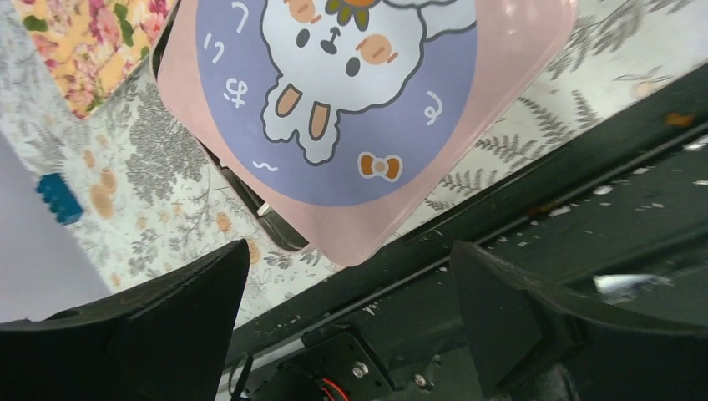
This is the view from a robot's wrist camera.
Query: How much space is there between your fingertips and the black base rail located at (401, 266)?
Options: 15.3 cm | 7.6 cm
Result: 15.3 cm
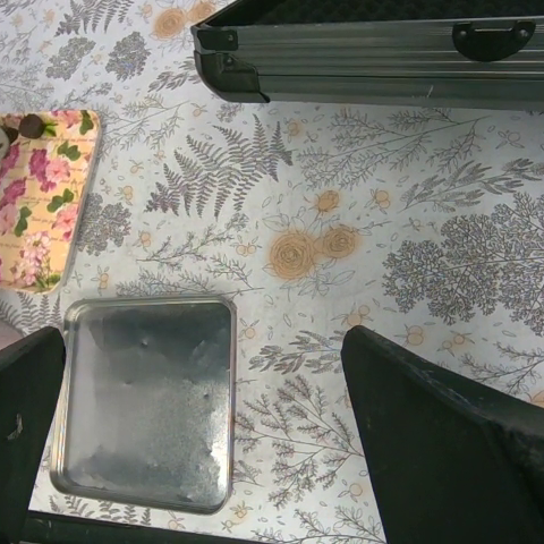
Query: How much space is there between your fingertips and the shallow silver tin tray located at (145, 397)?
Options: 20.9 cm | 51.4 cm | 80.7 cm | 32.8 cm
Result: 32.8 cm
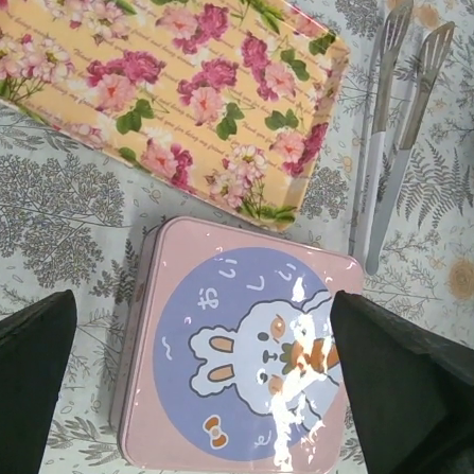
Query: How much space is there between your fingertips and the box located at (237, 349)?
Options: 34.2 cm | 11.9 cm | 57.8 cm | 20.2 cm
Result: 20.2 cm
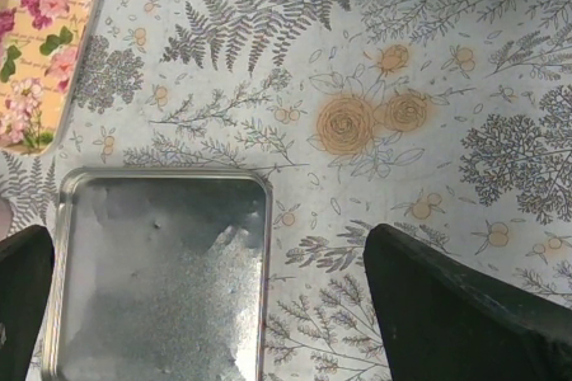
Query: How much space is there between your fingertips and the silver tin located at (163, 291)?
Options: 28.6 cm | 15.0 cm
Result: 28.6 cm
